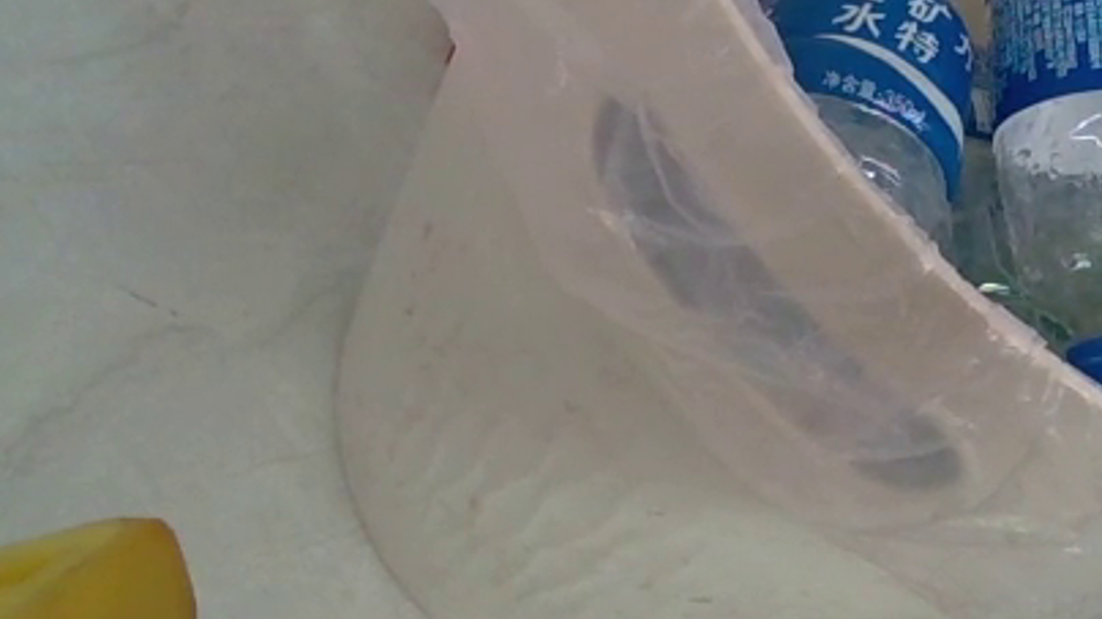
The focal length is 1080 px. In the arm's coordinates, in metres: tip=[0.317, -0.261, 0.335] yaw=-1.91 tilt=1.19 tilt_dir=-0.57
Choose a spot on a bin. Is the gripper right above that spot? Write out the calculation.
Bin: at (541, 388)
Where the gripper would land: below the picture
Error right in the picture ≈ 0.026 m
Error up in the picture ≈ 0.081 m
Picture right, in the arm's axes = (cos(yaw), sin(yaw)) = (cos(-1.91), sin(-1.91)) = (-0.333, -0.943)
Picture up, in the arm's axes = (-sin(yaw), cos(yaw)) = (0.943, -0.333)
Move = error right × picture right + error up × picture up = 0.026 × (-0.333, -0.943) + 0.081 × (0.943, -0.333) = (0.068, -0.051) m
Target = tip + move = (0.317, -0.261) + (0.068, -0.051) = (0.385, -0.312) m
Distance to move = √(0.068² + (-0.051)²) = 0.085 m
Lined up (within 0.02 m)? 0.085 ≥ 0.02, so no
